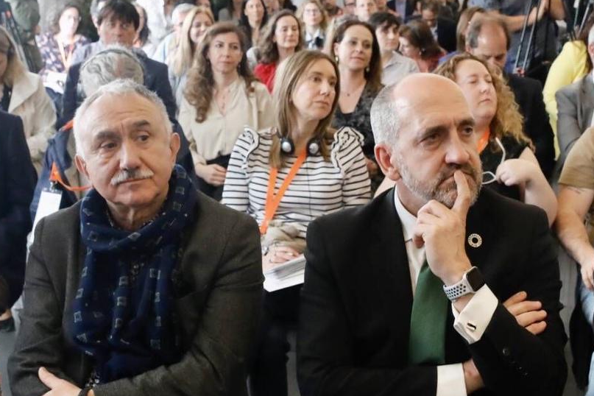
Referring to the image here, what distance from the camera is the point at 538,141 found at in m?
3.80

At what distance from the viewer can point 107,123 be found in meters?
2.00

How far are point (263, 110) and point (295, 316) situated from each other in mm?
1520

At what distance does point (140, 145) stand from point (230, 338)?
0.44 m

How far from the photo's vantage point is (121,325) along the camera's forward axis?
1.94 m

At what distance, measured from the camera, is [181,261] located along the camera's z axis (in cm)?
199

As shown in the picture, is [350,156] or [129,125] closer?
[129,125]

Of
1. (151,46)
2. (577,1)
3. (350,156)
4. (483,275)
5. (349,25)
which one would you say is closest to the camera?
(483,275)

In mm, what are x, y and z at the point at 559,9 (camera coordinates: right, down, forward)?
(1438, -1034, 5205)

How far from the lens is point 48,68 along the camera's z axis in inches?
249

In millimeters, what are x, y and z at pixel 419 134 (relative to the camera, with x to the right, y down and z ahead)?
(247, -129, 1927)

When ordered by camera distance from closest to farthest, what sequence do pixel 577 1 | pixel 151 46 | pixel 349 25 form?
pixel 349 25 < pixel 577 1 < pixel 151 46

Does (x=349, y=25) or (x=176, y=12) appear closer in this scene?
(x=349, y=25)

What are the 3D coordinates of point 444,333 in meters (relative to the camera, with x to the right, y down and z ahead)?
(0.29, 0.27, 1.91)

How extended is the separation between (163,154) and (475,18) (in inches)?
98.7

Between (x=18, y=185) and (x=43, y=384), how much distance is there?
1.50 m

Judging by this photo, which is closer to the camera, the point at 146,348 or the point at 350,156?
the point at 146,348

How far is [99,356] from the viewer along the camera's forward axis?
77.7 inches

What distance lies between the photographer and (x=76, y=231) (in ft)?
6.74

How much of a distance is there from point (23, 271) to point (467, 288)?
202cm

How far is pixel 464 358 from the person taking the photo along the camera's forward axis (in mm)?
1904

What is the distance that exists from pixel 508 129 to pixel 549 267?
1.50m

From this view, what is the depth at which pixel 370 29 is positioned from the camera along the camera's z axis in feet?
13.2
